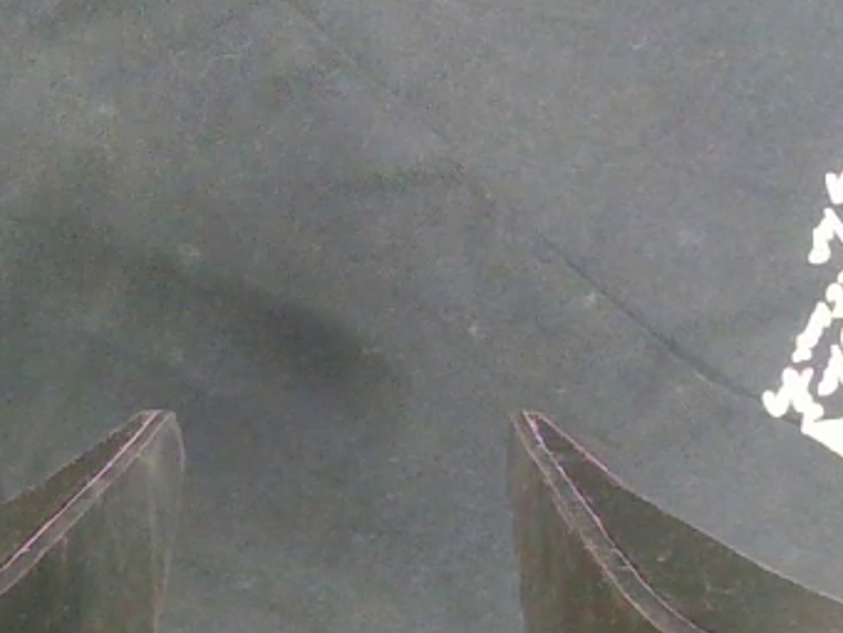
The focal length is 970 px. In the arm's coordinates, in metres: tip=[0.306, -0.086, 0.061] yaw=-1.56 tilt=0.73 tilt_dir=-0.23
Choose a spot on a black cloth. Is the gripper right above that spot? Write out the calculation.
Black cloth: pixel (338, 85)
Spot straight below the gripper: (301, 369)
Error right in the image: about 0.008 m
Error up in the image: about 0.055 m
Image right, in the arm's axes = (cos(yaw), sin(yaw)) = (cos(-1.56), sin(-1.56)) = (0.011, -1.000)
Image up, in the arm's axes = (-sin(yaw), cos(yaw)) = (1.000, 0.011)
Move = error right * image right + error up * image up = 0.008 * (0.011, -1.000) + 0.055 * (1.000, 0.011) = (0.055, -0.007) m
Target = tip + move = (0.306, -0.086) + (0.055, -0.007) = (0.361, -0.093) m
Length of the move = sqrt(0.055^2 + (-0.007)^2) = 0.055 m
Lined up (within 0.02 m)? 0.055 >= 0.02, so no
